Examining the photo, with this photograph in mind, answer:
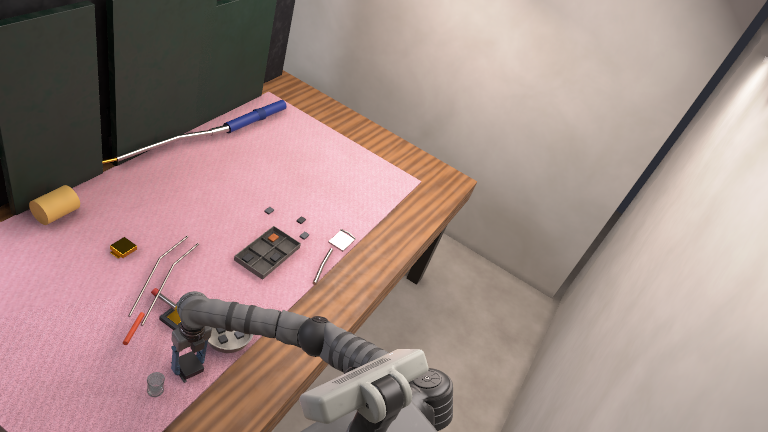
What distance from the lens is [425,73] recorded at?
315.9 centimetres

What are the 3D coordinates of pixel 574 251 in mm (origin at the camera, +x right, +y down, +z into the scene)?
(1062, 198, 3225)

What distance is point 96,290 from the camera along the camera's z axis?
5.912 ft

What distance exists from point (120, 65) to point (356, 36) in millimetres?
1572

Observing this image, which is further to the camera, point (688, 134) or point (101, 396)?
point (688, 134)

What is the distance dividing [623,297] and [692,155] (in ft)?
2.263

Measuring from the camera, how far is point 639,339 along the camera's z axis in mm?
1416

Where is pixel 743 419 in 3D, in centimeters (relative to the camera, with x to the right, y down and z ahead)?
(46.8, 26.5, 75.3)

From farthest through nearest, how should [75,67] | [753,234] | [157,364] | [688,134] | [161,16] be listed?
[688,134], [161,16], [75,67], [157,364], [753,234]

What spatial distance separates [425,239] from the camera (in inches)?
95.35

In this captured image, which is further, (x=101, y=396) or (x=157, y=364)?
(x=157, y=364)

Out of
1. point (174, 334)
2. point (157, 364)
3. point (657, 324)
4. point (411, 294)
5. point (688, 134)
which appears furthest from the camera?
point (411, 294)

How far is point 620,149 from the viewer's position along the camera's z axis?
283.0 centimetres

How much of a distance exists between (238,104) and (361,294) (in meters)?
1.186

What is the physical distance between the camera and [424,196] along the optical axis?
103.87 inches

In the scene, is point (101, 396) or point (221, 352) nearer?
point (101, 396)

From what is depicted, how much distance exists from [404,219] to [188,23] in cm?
114.2

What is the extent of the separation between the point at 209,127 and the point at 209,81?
21.5 centimetres

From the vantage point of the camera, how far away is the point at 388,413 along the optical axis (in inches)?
36.13

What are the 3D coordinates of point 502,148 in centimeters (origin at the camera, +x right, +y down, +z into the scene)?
(64.4, -36.7, 314.3)

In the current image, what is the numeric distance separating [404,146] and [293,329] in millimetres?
1584

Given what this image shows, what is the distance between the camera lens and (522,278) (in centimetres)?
348.9

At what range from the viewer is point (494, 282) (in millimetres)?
3420
